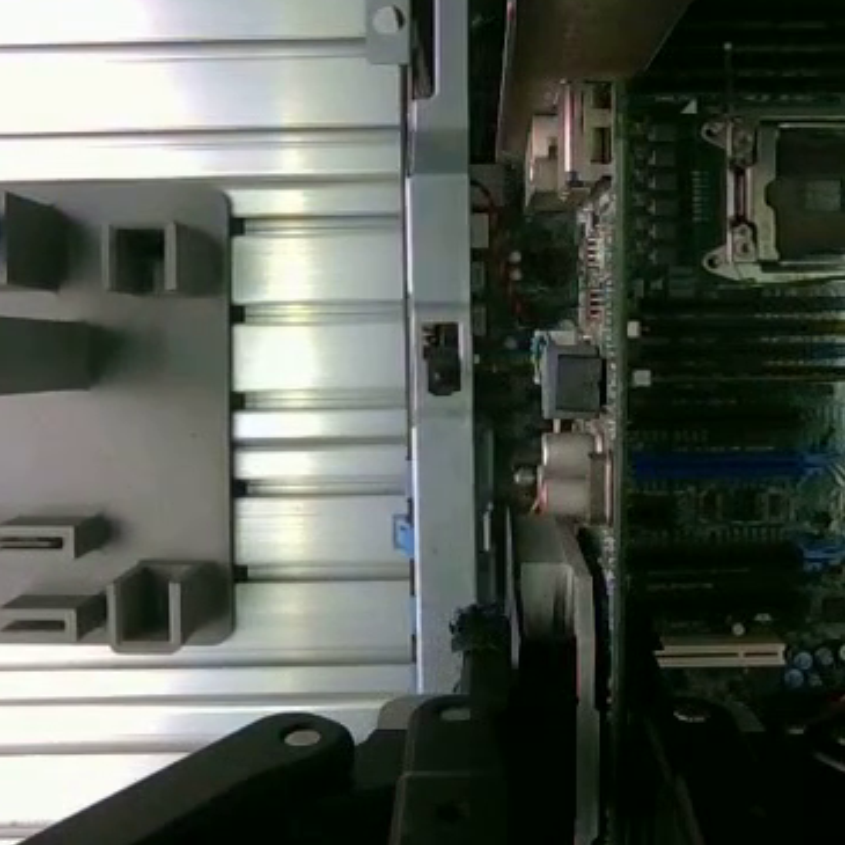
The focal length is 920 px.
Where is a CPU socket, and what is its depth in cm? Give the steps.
Pixel: (823, 177)
Edge pixels: (819, 107), (819, 281)
Size in pixels = 281 - 107 = 174 px
Real size: about 7.5 cm
Depth = focal length * real size / size in pixels = 920 * 7.5 / 174 = 39.7 cm
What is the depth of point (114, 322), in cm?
41.1
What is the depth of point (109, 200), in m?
0.409
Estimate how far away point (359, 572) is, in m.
0.419
